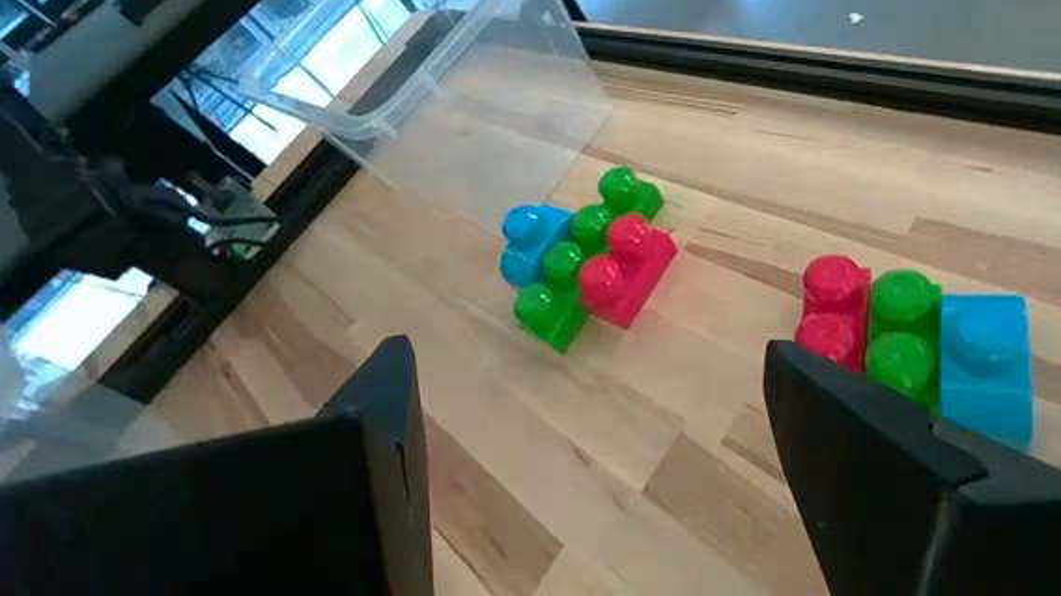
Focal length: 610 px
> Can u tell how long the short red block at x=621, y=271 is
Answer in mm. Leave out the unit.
63
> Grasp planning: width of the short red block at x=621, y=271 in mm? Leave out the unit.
38
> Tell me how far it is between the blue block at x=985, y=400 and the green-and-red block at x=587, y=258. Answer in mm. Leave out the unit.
226
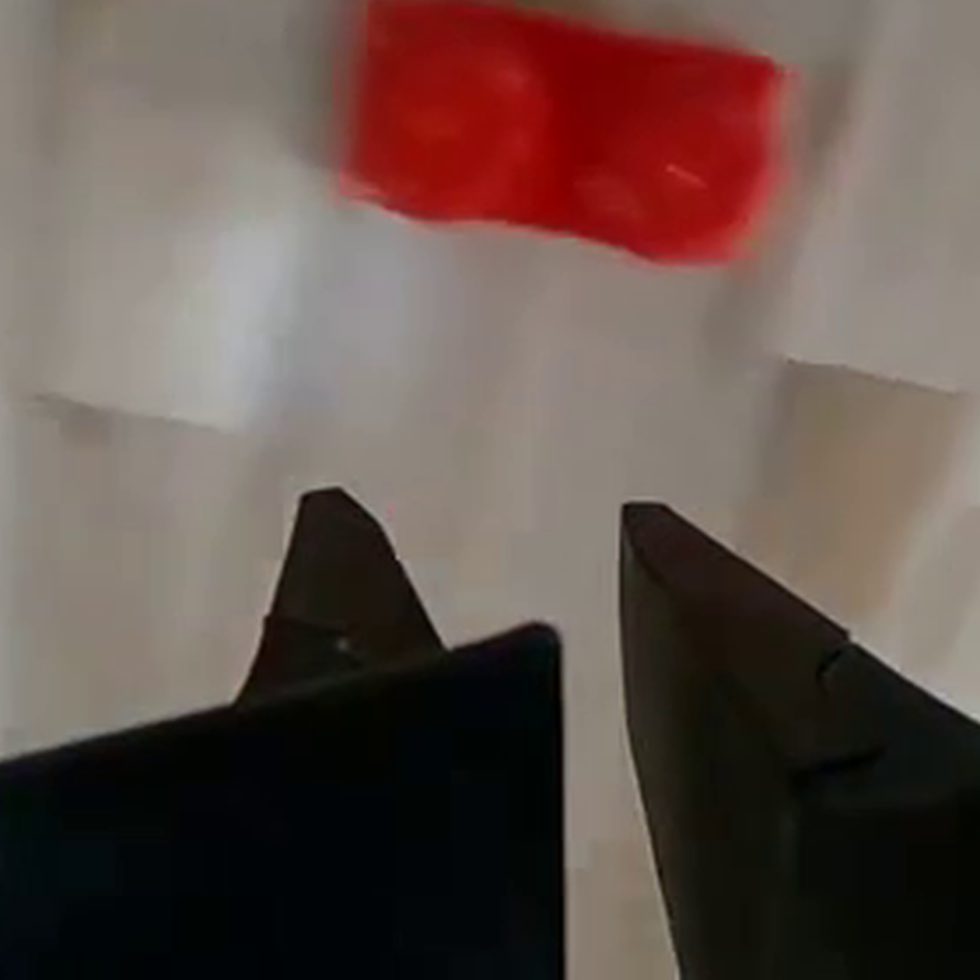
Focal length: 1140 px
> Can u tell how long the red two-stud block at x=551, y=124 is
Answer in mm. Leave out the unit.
63
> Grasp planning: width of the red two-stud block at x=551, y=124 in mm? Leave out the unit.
30
